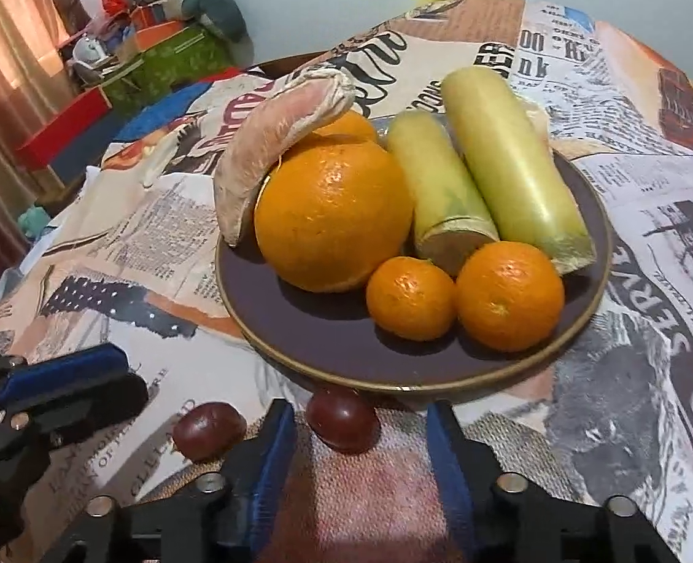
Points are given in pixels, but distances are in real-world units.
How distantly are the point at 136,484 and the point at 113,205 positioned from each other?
0.974 ft

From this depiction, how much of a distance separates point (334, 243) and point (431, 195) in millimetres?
48

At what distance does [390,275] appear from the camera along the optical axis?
0.132 meters

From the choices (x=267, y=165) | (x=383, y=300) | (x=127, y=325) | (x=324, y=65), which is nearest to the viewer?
(x=383, y=300)

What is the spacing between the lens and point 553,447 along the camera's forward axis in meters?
0.102

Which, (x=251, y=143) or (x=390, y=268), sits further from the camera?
(x=251, y=143)

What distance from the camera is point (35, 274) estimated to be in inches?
11.69

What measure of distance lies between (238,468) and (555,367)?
0.111m

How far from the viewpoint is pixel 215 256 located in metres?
0.181

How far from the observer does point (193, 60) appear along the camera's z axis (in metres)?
1.279

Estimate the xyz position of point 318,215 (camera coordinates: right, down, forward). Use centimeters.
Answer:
(-1.0, -2.3, 13.0)

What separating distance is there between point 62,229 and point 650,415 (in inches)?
20.01

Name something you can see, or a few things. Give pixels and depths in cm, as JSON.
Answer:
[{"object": "purple plate", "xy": [320, 336], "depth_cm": 15.0}, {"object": "small dark-red grape", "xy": [341, 419], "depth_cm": 11.4}]

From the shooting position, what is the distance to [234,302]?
0.158 m

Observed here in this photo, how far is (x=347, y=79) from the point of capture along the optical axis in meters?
0.123

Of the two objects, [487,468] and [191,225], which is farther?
[191,225]

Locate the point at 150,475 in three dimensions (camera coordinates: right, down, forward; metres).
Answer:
(-0.078, 0.073, 0.120)

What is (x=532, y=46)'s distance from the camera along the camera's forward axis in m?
0.356
